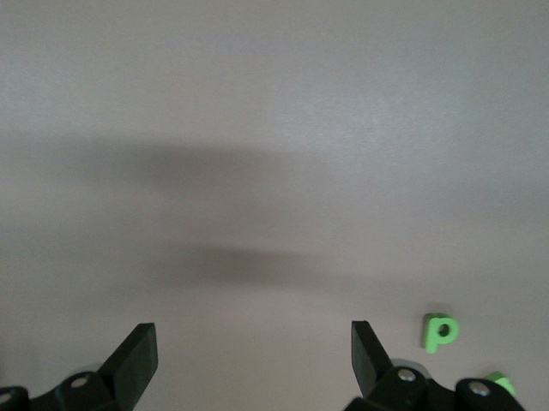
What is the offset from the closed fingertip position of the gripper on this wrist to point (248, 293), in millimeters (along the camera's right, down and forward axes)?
(-12, 10, 105)

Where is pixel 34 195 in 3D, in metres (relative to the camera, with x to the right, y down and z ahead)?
(-0.187, -0.009, 0.255)

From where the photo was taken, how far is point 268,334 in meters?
0.276

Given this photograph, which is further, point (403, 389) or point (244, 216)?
point (244, 216)

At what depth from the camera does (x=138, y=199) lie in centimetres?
25.5

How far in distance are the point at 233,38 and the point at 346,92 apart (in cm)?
9.0

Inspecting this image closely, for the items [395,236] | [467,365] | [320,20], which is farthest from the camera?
[467,365]

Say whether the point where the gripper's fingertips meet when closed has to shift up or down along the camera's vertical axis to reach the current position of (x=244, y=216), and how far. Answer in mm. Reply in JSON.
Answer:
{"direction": "up", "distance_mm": 53}

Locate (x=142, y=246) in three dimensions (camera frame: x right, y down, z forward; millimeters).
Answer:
(-106, 31, 262)

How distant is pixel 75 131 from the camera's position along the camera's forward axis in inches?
9.69

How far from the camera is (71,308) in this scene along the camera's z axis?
0.893 feet

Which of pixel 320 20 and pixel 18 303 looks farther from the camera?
pixel 18 303

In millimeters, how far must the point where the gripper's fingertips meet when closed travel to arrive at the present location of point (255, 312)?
112

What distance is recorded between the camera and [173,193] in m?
0.255

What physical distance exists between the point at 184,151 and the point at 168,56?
68 mm

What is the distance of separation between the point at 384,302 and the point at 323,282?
2.10 inches

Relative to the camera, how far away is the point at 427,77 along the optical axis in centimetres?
23.9

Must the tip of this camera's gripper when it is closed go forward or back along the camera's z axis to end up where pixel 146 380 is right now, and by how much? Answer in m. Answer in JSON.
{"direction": "back", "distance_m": 0.027}

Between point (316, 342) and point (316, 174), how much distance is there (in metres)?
0.141

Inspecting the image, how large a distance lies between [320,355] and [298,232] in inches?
4.32

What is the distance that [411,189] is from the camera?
0.833ft

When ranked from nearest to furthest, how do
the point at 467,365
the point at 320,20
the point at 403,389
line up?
the point at 403,389, the point at 320,20, the point at 467,365

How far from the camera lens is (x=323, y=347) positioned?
0.913 feet

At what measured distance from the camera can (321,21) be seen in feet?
0.762

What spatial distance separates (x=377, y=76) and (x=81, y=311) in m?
0.299

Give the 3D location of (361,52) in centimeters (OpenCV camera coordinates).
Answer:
(6.1, -11.1, 23.6)

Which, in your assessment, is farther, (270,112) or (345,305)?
(345,305)
